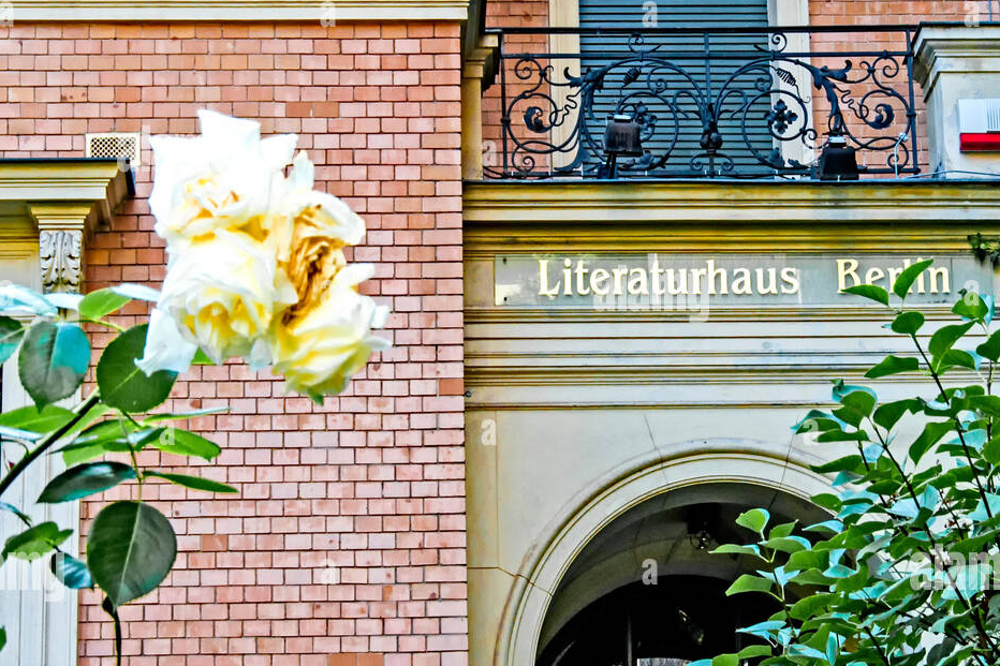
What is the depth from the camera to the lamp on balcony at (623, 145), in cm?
995.3
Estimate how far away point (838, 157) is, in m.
9.961
